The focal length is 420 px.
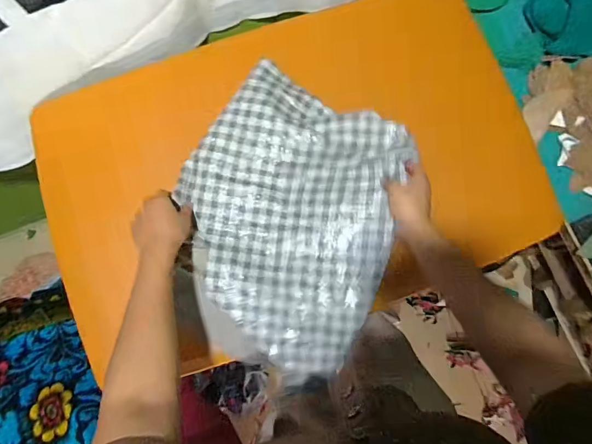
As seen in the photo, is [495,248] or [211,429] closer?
[495,248]

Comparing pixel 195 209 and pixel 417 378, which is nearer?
pixel 195 209

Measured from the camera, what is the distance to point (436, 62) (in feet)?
2.69

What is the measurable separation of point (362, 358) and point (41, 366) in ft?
2.57

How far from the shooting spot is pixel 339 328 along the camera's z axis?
23.34 inches

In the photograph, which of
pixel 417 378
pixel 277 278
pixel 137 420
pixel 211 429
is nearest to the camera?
pixel 137 420

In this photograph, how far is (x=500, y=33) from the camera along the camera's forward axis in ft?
2.62

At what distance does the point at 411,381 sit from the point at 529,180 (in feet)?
2.03

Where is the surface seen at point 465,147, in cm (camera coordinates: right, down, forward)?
(34.5, -15.1, 84.7)

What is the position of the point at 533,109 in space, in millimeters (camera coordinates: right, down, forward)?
(437, -208, 764)

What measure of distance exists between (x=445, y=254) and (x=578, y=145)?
45.9cm

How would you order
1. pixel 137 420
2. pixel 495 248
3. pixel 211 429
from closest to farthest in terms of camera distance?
pixel 137 420 → pixel 495 248 → pixel 211 429

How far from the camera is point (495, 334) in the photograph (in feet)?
1.50

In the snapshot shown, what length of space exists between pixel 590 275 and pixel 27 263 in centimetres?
142.9

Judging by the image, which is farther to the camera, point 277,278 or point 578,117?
point 578,117

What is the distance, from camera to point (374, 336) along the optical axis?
1180 mm

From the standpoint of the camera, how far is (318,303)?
599 mm

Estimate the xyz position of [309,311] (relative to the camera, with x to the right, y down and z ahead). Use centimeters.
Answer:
(1.9, 12.8, 59.6)

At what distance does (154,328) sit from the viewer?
1.413 ft

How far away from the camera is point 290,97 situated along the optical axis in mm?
639

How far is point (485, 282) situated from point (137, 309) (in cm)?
38.8

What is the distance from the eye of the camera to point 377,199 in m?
0.60

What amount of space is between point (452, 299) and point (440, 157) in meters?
0.48
